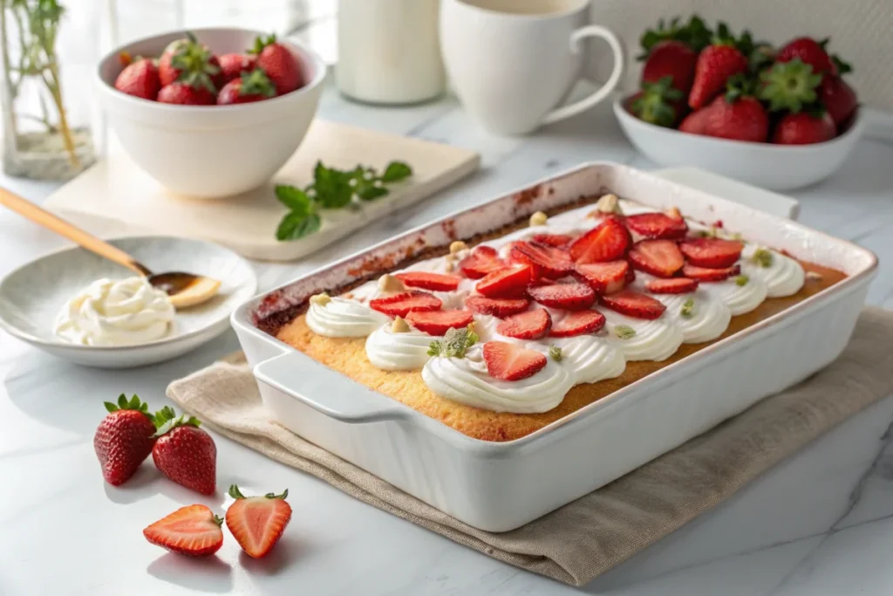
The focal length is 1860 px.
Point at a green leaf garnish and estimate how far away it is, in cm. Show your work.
Location: (331, 194)
Edge pixels: (276, 229), (405, 163)
Size in the image = √((405 - 276)² + (229 - 163)²) = 145 px
Actual size ≈ 9.3 cm
Distance = focal length × actual size / size in the image = 1860 × 9.3 / 145 = 119.3 cm
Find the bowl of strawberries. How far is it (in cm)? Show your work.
Location: (742, 106)
Edge pixels: (617, 100), (862, 128)
Size in the image = √((862 - 617)² + (128 - 100)²) = 247 px
Actual size ≈ 16.6 cm
Distance = focal length × actual size / size in the image = 1860 × 16.6 / 247 = 125.0 cm
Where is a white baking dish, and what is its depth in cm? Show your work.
Location: (585, 432)
Edge pixels: (282, 422), (862, 302)
Size in the image = √((862 - 282)² + (422 - 302)²) = 592 px
Actual size ≈ 29.3 cm
Distance = focal length × actual size / size in the image = 1860 × 29.3 / 592 = 92.1 cm
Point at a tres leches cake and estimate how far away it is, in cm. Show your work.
Location: (550, 315)
Edge pixels: (287, 342), (835, 270)
Size in the image = √((835 - 287)² + (342 - 270)²) = 553 px
Actual size ≈ 28.7 cm
Distance = focal length × actual size / size in the image = 1860 × 28.7 / 553 = 96.5 cm
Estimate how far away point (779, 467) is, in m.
0.95
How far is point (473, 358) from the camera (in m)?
0.91
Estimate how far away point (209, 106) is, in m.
1.15
